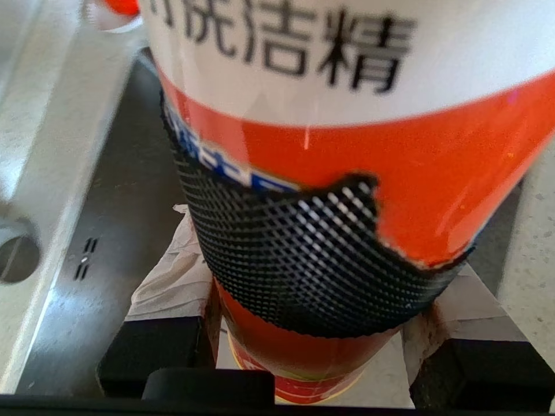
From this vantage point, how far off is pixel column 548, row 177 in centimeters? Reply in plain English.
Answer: The distance from the camera to pixel column 548, row 177 comes out to 25.9 cm.
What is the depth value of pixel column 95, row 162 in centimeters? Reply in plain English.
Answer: In this image, the depth of pixel column 95, row 162 is roughly 40.6 cm.
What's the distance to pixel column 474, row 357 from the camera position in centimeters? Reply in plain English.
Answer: In this image, the depth of pixel column 474, row 357 is roughly 7.6 cm.
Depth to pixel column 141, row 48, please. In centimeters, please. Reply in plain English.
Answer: In camera coordinates, pixel column 141, row 48 has a depth of 42.0 cm.
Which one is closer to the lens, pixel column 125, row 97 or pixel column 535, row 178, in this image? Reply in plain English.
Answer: Of pixel column 535, row 178 and pixel column 125, row 97, the one nearer the lens is pixel column 535, row 178.
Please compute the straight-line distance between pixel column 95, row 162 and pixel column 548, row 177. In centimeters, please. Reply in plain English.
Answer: The distance from pixel column 95, row 162 to pixel column 548, row 177 is 41.4 cm.
